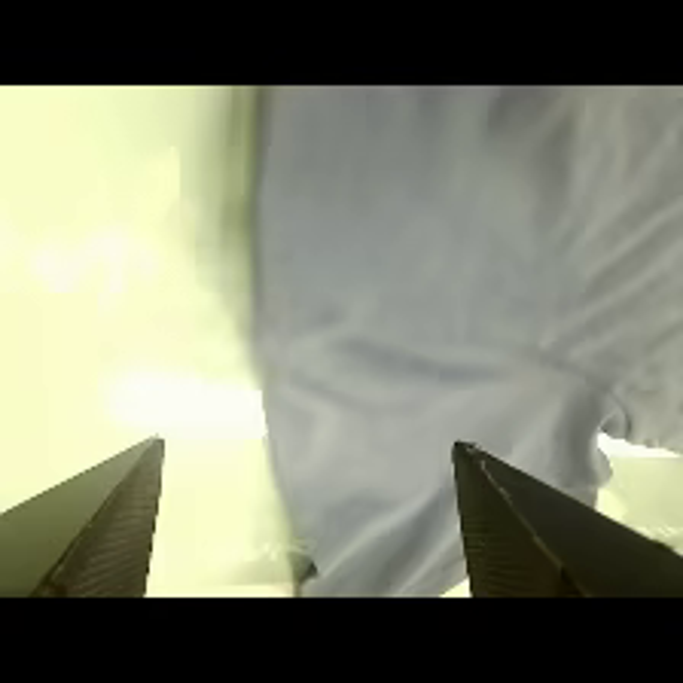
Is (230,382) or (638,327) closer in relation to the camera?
(230,382)

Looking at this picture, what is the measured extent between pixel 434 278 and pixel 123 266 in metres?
0.111

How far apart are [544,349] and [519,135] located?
0.345 feet

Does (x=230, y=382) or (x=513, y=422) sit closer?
(x=230, y=382)

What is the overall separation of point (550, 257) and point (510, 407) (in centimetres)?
7.6

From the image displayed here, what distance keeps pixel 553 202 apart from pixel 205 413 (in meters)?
0.147

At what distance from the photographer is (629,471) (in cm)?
42.5

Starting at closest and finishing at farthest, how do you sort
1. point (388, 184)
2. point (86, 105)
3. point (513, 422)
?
1. point (86, 105)
2. point (388, 184)
3. point (513, 422)

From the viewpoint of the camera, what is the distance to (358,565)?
340mm

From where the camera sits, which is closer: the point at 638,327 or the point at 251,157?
the point at 251,157

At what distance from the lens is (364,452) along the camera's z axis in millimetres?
297

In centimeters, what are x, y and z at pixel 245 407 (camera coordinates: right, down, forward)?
(-2.5, 1.8, 25.2)

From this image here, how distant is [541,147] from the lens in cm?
25.2

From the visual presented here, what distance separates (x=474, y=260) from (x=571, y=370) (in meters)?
0.102

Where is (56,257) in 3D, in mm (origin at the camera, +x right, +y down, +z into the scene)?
(-69, -25, 193)

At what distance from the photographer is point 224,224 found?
0.208 m

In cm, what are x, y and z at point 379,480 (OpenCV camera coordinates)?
(2.6, 5.4, 31.3)

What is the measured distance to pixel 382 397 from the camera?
0.928 ft

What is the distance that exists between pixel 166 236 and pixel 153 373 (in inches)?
1.82

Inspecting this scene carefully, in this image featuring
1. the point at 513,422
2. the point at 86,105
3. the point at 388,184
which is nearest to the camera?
the point at 86,105

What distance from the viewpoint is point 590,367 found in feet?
1.121

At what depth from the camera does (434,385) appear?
0.963 feet

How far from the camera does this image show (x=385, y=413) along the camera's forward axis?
28.9 cm
